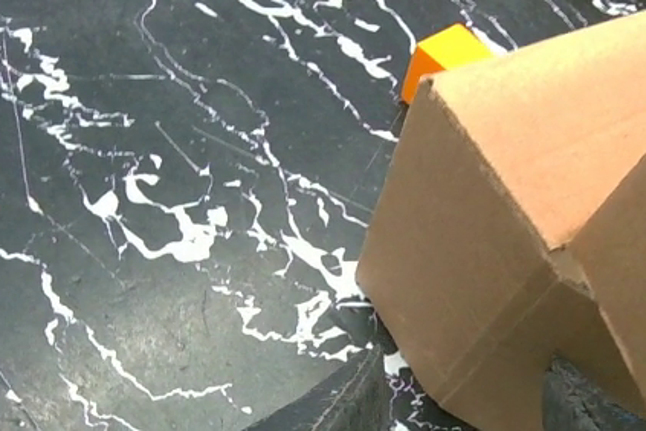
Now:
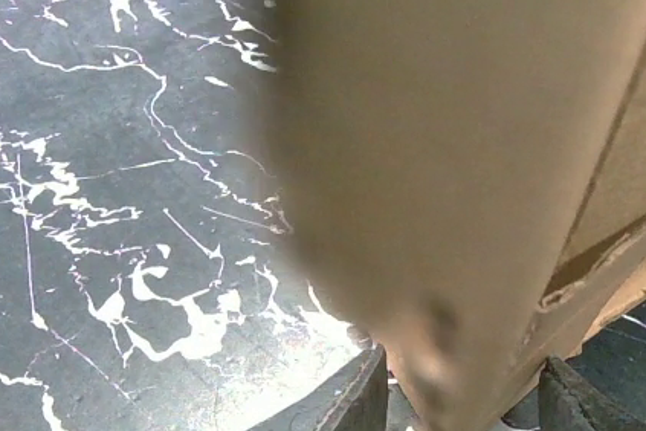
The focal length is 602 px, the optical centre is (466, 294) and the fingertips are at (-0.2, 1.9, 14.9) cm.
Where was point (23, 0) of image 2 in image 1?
out of view
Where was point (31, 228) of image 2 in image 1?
[22, 116]
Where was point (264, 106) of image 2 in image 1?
[252, 43]
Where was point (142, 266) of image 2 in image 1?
[135, 172]
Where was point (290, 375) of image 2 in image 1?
[271, 287]
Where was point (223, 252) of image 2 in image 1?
[212, 172]
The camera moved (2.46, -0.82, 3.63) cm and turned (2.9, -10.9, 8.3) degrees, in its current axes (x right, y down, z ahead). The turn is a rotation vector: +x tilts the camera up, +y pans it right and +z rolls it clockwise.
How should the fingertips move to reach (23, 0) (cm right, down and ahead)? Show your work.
In image 1: out of view, so can't triangulate
Estimated depth ≈ 25.8 cm
Right of the camera ≈ -19.3 cm
Down from the camera ≈ -12.8 cm
Offset = (right, down, depth) − fingertips = (-19.3, -12.8, 25.8) − (-0.2, 1.9, 14.9) = (-19.1, -14.7, 10.9) cm
Would closing now pinch that exact spot? no
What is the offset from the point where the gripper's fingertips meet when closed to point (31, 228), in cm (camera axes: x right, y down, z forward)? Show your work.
In image 1: (22, 116)
Lens distortion: small
Corrected for the turn = (22, 116) rotated by (-2.9, 10.9, -8.3) degrees = (166, 216)
Parallax in x = 166 − 31 = 135 px
Pixels from centre = 166 − 466 = -300 px
Depth = (focal length × move right − pixels from centre × move ahead) ÷ parallax = (602 × 2.46 − (-300) × 3.63) ÷ 135 = (1480.92 − (-1089)) ÷ 135 = 2569.92 ÷ 135 = 19.0 cm
Right of the camera ≈ -14.0 cm
Down from the camera ≈ -2.1 cm
Offset = (right, down, depth) − fingertips = (-14.0, -2.1, 19.0) − (-0.2, 1.9, 14.9) = (-13.8, -4.0, 4.1) cm
Would closing now pinch that exact spot? no
